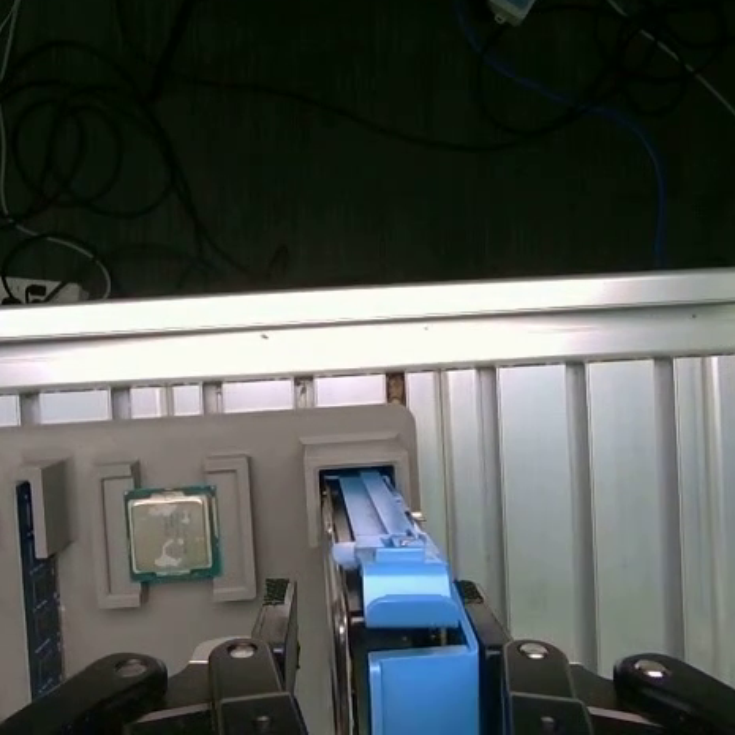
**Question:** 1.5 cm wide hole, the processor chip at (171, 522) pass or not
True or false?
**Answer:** false

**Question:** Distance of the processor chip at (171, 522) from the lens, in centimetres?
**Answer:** 25.3

